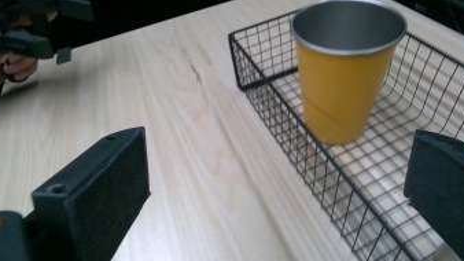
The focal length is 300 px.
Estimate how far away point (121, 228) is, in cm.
7.7
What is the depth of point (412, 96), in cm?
32.2
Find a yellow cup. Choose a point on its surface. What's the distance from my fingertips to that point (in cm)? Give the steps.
Where the fingertips would meet: pixel (270, 135), depth ≈ 11.2 cm
Yellow cup: pixel (348, 80), depth ≈ 21.9 cm
Forward = object depth − fingertip depth = 21.9 − 11.2 = 10.7 cm
Right of the fingertips ≈ 6.5 cm
Down from the fingertips ≈ -3.4 cm
Total distance = √(forward² + right² + down²) = √(10.7² + 6.5² + (-3.4)²) = 13.0 cm
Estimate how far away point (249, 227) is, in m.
0.242
